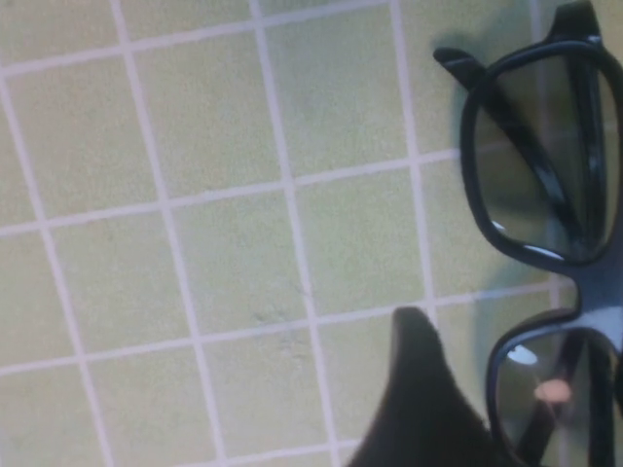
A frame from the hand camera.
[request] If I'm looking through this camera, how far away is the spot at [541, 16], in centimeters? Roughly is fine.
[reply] 18 cm
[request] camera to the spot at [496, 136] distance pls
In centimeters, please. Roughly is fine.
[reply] 19 cm
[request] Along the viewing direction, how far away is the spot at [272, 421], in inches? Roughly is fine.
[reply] 9 in
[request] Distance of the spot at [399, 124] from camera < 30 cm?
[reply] yep
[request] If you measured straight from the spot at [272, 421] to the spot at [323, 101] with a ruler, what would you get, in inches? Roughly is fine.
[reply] 5 in
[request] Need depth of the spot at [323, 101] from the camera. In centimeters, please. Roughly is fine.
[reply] 19 cm
